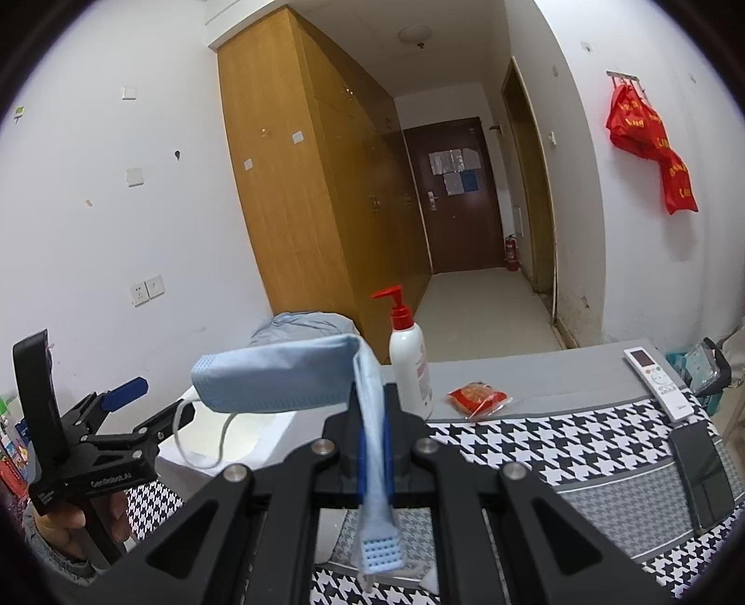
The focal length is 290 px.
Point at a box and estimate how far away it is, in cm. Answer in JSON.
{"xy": [270, 433], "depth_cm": 19.8}
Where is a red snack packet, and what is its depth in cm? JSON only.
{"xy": [477, 396], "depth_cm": 37.9}
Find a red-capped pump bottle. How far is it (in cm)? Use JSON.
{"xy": [410, 363], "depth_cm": 35.3}
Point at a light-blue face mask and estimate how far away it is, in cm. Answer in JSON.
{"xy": [280, 382], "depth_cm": 12.2}
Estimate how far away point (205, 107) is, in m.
1.12
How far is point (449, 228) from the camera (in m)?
3.56
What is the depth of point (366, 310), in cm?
165.5
